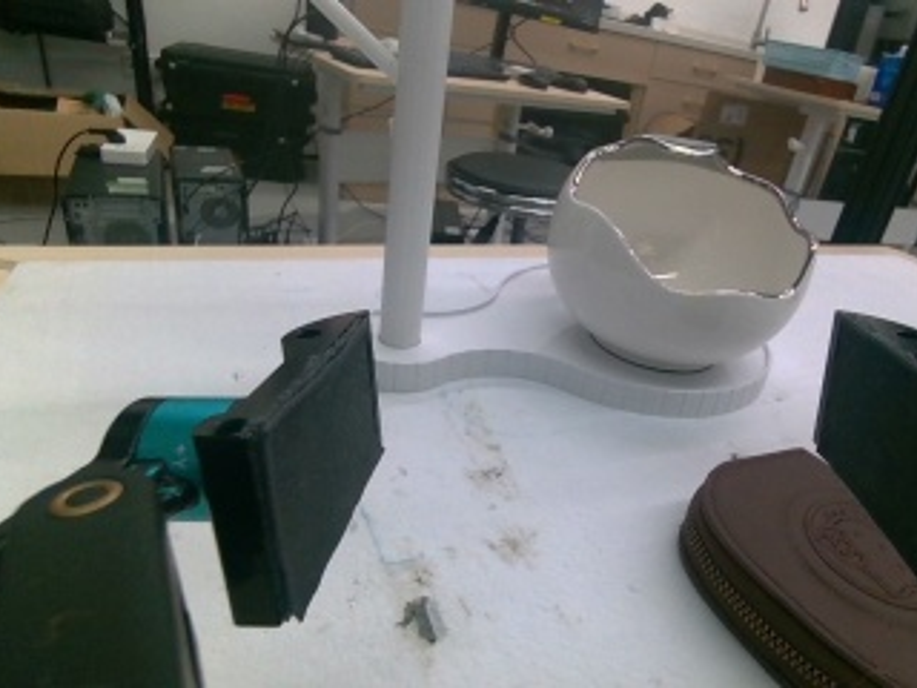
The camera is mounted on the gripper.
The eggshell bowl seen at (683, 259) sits 14.9in from the camera.
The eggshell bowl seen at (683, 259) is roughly 5.0in across.
